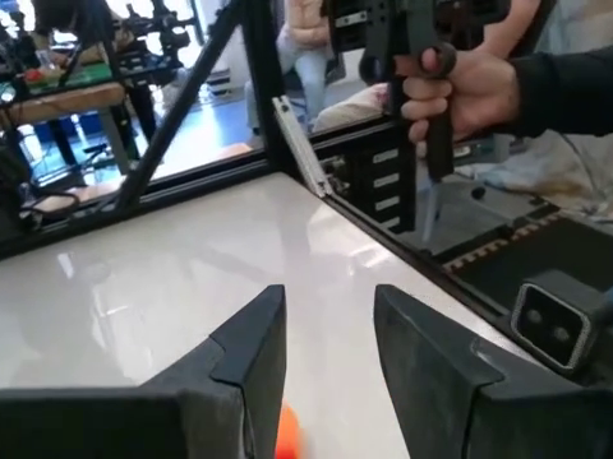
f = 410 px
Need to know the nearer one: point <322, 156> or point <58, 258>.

point <58, 258>

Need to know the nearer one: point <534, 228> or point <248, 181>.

point <248, 181>

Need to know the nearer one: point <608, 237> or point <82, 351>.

point <82, 351>

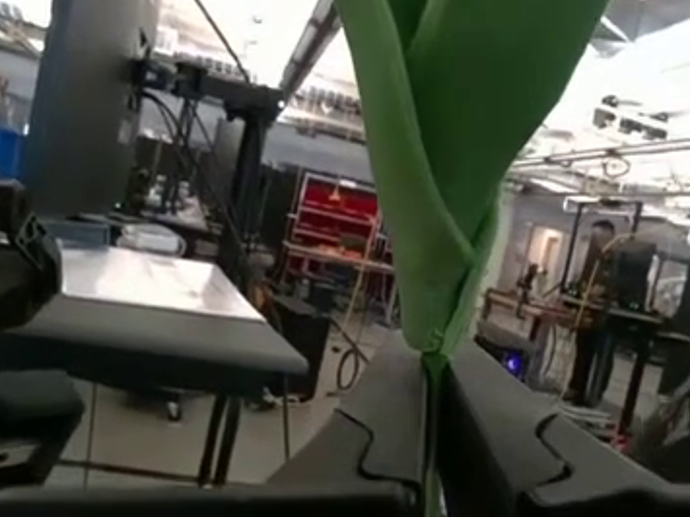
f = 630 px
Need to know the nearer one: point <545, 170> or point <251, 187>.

point <251, 187>

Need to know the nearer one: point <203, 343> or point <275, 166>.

point <203, 343>

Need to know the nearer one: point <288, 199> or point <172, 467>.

point <172, 467>

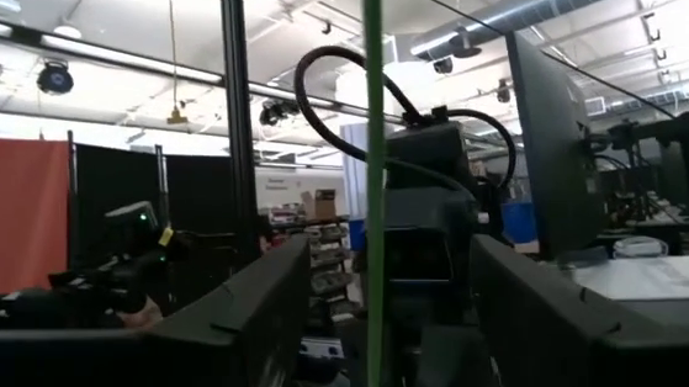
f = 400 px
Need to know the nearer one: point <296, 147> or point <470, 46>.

point <470, 46>

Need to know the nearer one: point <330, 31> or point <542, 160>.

point <542, 160>

